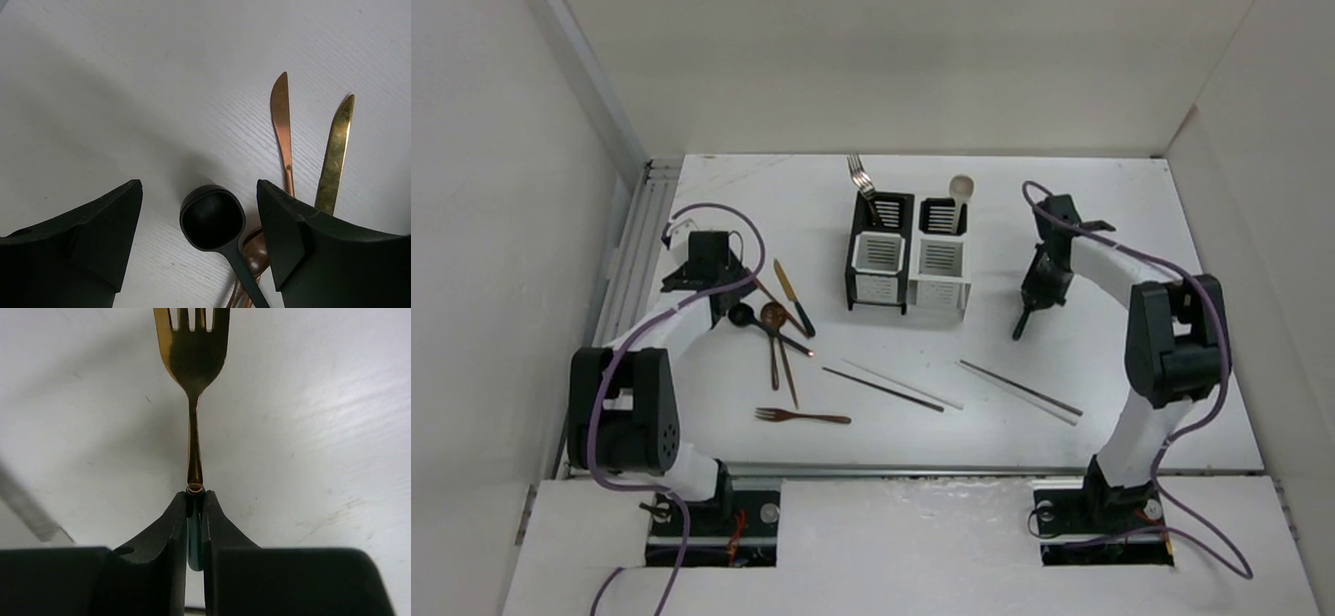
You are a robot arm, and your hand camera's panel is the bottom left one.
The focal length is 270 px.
Of the spot at [141, 493] and the gold fork at [190, 354], the shallower in depth is the gold fork at [190, 354].
Of the spot at [163, 393] and the spot at [335, 534], the shallower in depth is the spot at [163, 393].
Of the spot at [208, 413] and the spot at [292, 526], the shallower in depth is the spot at [208, 413].
The z-distance from the camera to the spot at [56, 352] is 13cm.
The range from the camera to the spot at [253, 420] is 14cm.
Measured point to point, the spot at [163, 393] and the gold fork at [190, 354] are 4cm apart.
